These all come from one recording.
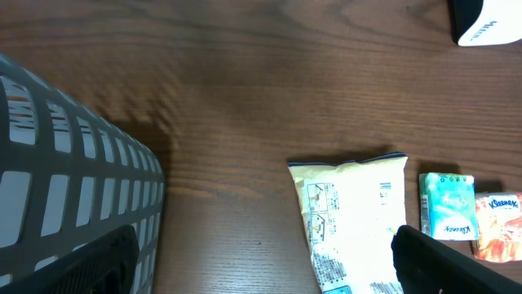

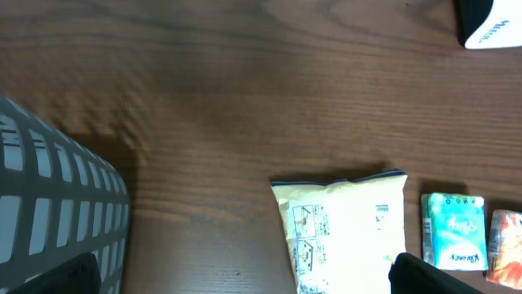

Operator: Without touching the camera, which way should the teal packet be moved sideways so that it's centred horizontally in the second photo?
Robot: left
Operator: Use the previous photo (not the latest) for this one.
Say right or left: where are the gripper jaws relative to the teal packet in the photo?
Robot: left
